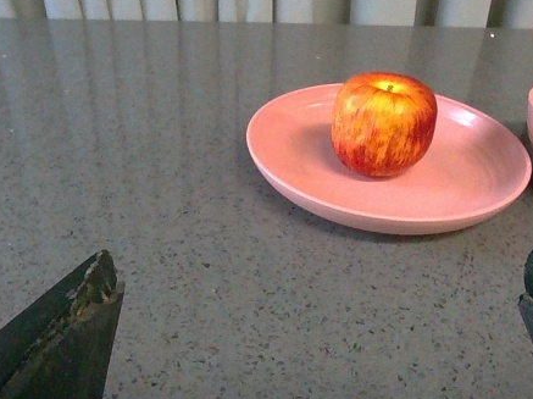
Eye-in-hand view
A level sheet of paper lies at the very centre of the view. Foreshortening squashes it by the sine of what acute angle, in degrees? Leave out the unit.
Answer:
35
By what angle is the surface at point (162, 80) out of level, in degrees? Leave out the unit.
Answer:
0
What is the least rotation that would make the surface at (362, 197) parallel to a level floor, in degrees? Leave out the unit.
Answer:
0
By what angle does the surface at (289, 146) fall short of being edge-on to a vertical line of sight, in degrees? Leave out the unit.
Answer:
67
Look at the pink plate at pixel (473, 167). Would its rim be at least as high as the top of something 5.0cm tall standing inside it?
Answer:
Nope
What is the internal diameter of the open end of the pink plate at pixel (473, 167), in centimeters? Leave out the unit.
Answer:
18.3
